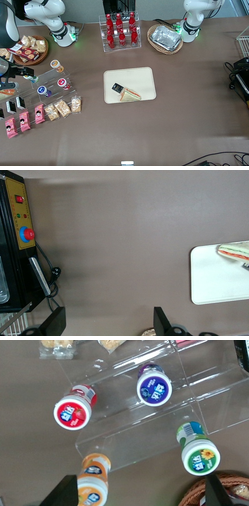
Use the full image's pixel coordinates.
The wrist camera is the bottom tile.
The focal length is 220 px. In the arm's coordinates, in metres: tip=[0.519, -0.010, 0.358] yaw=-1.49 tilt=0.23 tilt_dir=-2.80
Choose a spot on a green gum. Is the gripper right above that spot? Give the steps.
Green gum: pixel (200, 454)
Going straight down, the gripper lands at: (143, 392)
Offset right in the image ~ 0.078 m
Offset up in the image ~ -0.078 m
Image right, in the arm's axes = (cos(yaw), sin(yaw)) = (cos(-1.49), sin(-1.49)) = (0.081, -0.997)
Image up, in the arm's axes = (-sin(yaw), cos(yaw)) = (0.997, 0.081)
Move = offset right * image right + offset up * image up = 0.078 * (0.081, -0.997) + (-0.078) * (0.997, 0.081) = (-0.071, -0.084) m
New position = tip + move = (0.519, -0.010) + (-0.071, -0.084) = (0.448, -0.094) m
Distance to move = sqrt((-0.071)**2 + (-0.084)**2) = 0.110 m
Lined up (within 0.02 m)? 0.110 >= 0.02, so no
